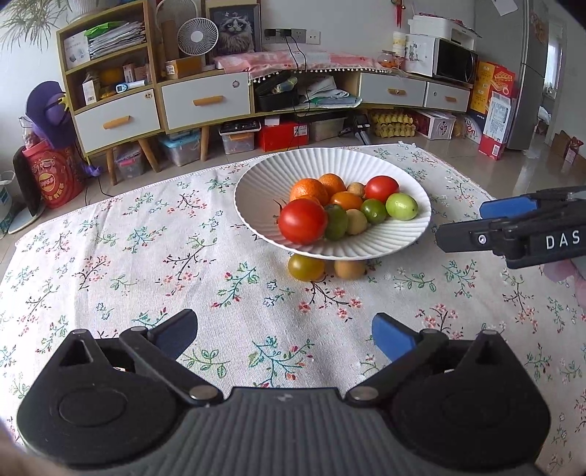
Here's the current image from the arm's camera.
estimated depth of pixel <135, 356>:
74mm
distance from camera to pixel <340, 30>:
1127mm
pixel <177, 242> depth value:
283mm
